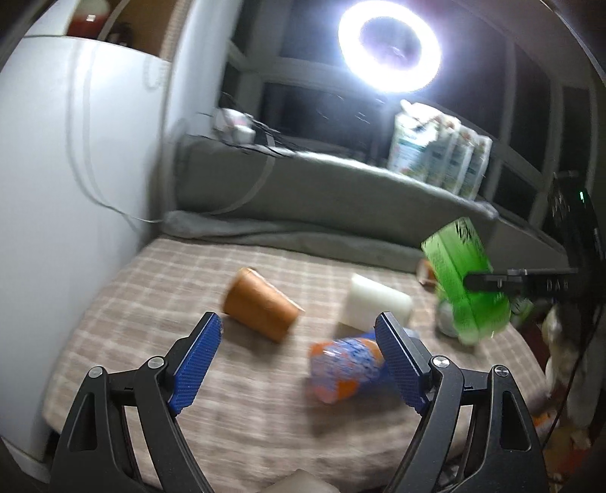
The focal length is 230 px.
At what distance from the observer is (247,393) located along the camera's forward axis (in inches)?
7.96

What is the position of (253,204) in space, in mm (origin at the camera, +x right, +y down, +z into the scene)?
(-94, -99, 478)

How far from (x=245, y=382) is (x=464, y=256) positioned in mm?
251

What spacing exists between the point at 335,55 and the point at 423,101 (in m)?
0.534

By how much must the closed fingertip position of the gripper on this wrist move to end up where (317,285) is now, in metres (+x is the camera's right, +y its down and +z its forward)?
(0.033, 0.023, 0.267)

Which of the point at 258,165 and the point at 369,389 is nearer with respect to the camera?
the point at 369,389

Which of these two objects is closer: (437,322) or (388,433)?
(388,433)

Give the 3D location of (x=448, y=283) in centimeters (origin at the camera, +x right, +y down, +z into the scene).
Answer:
(13.9, 2.9, 18.4)

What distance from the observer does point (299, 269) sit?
432 mm

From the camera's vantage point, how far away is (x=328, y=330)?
308 millimetres

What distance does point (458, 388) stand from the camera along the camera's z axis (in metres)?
0.055

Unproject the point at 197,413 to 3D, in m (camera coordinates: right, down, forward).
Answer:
(-0.096, 0.153, 0.168)

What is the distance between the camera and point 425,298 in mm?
414

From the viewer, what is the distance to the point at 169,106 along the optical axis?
0.385m

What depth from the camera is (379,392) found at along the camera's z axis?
225 millimetres

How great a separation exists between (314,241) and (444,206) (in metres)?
0.318

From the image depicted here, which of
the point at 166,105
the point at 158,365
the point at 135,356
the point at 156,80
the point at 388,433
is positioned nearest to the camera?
the point at 158,365

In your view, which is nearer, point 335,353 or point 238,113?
point 335,353

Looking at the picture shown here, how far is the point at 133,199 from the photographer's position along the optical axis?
1.246ft

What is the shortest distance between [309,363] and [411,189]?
40.9cm

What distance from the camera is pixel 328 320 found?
0.326m

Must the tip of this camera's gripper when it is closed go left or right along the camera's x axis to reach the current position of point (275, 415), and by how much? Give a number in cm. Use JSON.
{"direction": "left", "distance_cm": 2.2}

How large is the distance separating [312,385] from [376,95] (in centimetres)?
60.5

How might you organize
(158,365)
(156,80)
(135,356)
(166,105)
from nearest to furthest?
(158,365) < (135,356) < (156,80) < (166,105)

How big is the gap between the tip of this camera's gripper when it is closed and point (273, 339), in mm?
149

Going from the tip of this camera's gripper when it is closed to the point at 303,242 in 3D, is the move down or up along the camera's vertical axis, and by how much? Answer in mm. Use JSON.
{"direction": "up", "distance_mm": 55}

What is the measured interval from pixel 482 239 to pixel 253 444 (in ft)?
2.204
